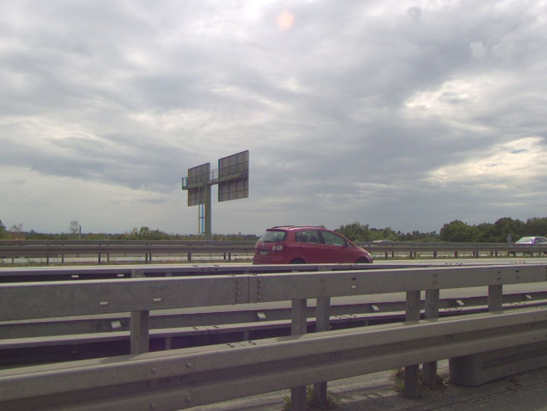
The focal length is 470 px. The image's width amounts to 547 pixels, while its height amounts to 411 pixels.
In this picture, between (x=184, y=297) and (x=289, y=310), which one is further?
(x=289, y=310)

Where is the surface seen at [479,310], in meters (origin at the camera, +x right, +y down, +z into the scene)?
(2.07, 1.02, 4.98)

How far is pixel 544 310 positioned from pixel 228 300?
3661 millimetres

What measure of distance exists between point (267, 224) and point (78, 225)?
33837 mm

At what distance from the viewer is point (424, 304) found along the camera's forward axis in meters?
4.71

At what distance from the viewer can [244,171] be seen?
43997mm

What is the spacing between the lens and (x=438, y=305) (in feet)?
16.5

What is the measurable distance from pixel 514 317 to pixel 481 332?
449 millimetres

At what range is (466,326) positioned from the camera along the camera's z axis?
171 inches

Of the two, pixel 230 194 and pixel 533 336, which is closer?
pixel 533 336

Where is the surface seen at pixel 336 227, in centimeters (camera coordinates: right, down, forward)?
(909, 307, 7114)

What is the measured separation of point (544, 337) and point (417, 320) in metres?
2.22

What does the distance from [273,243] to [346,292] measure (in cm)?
999

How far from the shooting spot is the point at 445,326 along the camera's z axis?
4.16m

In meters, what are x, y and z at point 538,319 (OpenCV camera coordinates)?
(2.76, 1.15, 5.21)

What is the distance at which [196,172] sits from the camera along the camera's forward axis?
52944 mm

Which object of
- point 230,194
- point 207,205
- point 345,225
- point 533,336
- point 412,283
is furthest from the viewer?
point 345,225

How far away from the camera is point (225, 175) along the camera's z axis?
45335mm

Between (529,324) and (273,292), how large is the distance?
10.2 feet

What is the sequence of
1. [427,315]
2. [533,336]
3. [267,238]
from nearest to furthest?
[427,315]
[533,336]
[267,238]

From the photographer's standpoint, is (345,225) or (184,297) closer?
(184,297)

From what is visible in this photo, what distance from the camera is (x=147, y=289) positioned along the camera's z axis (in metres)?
2.77

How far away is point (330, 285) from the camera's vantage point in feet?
12.1
